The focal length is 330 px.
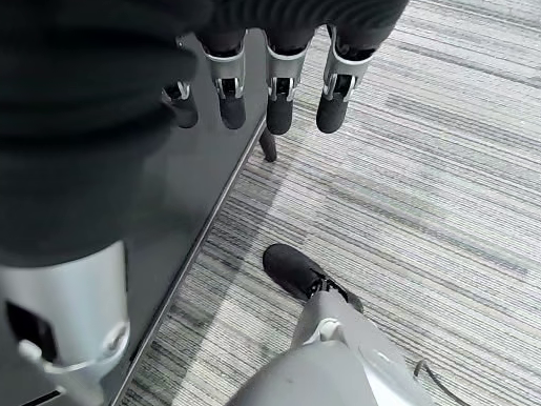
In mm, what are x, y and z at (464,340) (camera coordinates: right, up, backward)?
(304, -215, -541)

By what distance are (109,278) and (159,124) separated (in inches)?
1.61

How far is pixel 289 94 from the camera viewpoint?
16.5 centimetres

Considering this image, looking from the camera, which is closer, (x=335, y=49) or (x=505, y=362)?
(x=335, y=49)

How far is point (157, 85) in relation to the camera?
0.06 metres

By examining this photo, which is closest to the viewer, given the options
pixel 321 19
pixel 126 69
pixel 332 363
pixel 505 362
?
pixel 126 69

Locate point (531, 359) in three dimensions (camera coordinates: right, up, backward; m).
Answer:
(0.395, -0.237, -0.525)

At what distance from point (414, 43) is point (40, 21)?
77.9 cm

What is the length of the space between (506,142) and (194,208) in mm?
579

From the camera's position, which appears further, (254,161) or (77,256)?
(254,161)

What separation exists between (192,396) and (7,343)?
0.45 meters

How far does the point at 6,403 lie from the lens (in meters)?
0.20

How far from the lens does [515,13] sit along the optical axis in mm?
678

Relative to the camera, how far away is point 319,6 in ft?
0.23

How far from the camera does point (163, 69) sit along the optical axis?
0.06m

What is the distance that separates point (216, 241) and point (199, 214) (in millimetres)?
288

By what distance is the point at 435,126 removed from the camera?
2.091ft

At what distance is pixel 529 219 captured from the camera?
0.58 meters

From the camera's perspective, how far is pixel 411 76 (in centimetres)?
67.1

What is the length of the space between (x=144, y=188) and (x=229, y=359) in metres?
0.43

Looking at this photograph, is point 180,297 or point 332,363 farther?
point 180,297

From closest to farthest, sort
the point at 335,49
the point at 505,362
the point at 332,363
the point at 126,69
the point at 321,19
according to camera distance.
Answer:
the point at 126,69
the point at 321,19
the point at 335,49
the point at 332,363
the point at 505,362

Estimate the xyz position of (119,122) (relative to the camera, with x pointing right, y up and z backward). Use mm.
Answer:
(-28, 15, -59)
